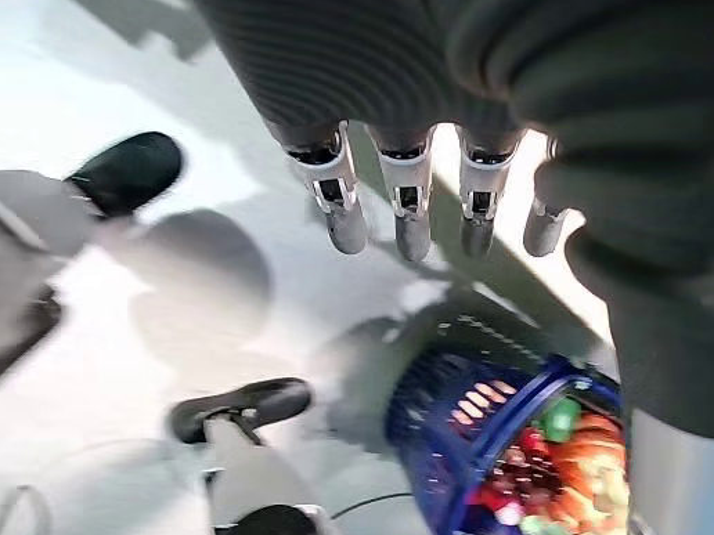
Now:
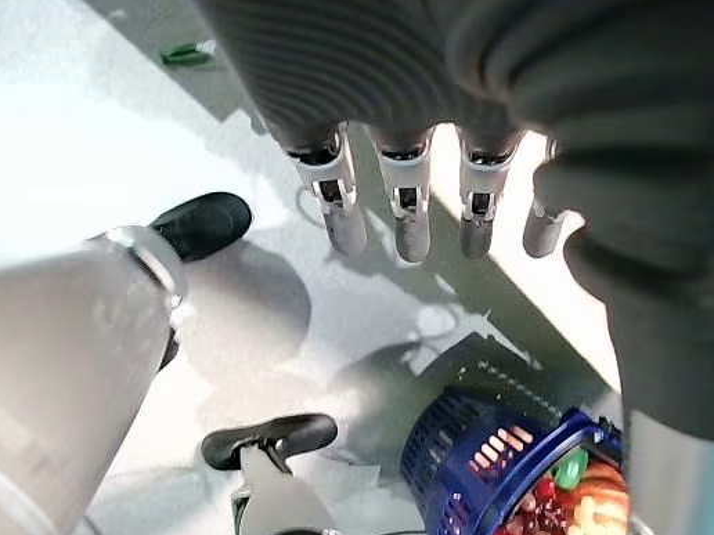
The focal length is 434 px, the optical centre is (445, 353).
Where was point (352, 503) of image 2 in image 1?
[331, 471]
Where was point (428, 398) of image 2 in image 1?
[409, 357]
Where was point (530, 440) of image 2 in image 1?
[513, 392]
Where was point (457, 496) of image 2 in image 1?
[438, 456]
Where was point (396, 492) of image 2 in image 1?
[378, 456]
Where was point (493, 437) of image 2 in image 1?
[472, 392]
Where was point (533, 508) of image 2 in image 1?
[522, 463]
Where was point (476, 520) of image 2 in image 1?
[459, 479]
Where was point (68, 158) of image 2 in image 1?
out of view
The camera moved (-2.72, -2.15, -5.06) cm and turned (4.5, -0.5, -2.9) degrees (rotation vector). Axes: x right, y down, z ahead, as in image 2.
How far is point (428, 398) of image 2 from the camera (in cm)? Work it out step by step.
Same point in image 1: (409, 357)
Lens distortion: small
Without the rotation = (409, 357) rotated by (-4.5, 0.5, 2.9) degrees = (412, 389)
Parallax in x = 412 − 428 = -16 px
Pixels from centre = 412 − 445 = -33 px
Depth = (focal length × move right − pixels from centre × move ahead) ÷ parallax = (434 × (-2.72) − (-33) × (-5.06)) ÷ (-16) = (-1180.48 − 166.98) ÷ (-16) = -1347.46 ÷ (-16) = 84.2 cm
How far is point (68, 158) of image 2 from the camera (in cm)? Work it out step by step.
Same point in image 1: out of view, so can't triangulate
Depth ≈ 52.5 cm
